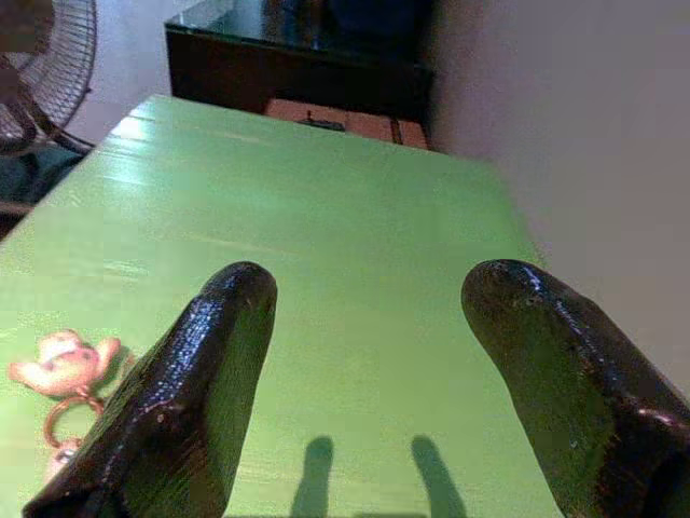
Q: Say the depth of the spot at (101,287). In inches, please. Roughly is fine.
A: 11 inches.
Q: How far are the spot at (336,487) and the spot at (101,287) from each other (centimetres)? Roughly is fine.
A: 19 centimetres.
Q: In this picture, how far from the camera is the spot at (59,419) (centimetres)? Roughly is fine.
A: 21 centimetres.
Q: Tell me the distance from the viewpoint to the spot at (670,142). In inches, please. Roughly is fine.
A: 11 inches.
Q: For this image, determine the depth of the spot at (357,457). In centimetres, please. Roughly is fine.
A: 23 centimetres.
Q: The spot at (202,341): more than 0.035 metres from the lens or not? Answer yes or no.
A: Yes.
